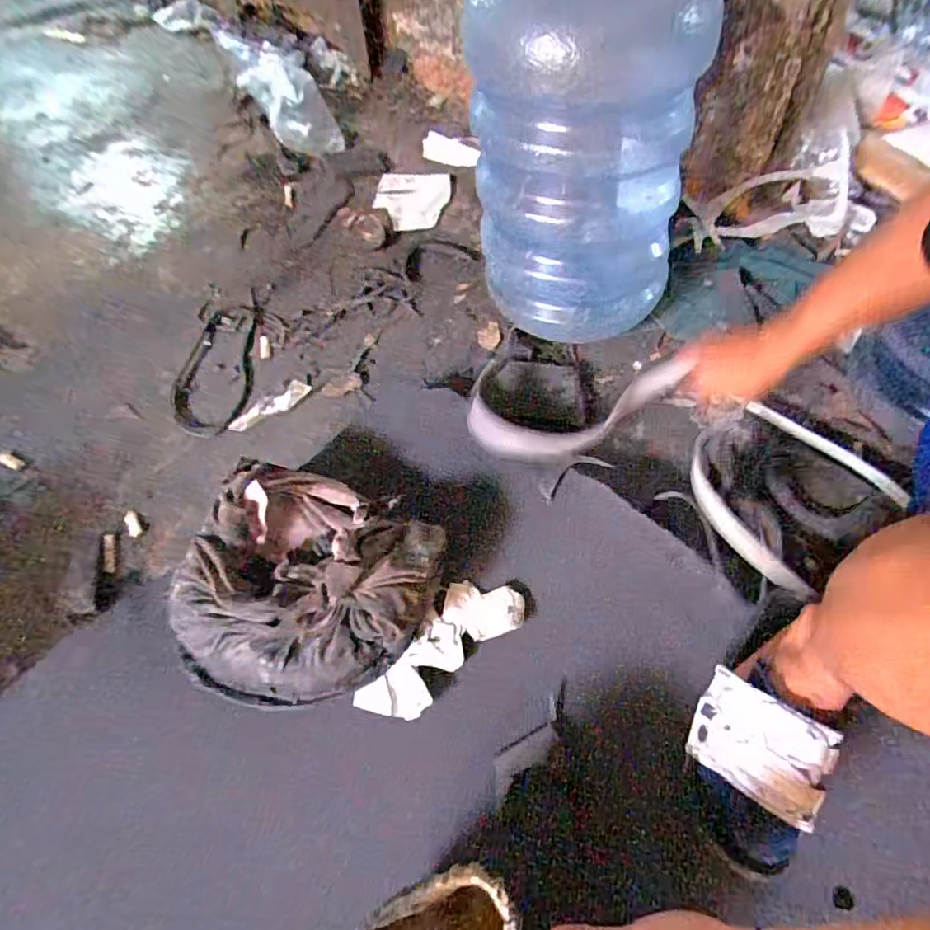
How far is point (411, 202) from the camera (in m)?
0.983
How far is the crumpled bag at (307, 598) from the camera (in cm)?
52.4
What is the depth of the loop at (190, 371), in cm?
76.0
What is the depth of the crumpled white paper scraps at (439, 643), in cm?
52.9
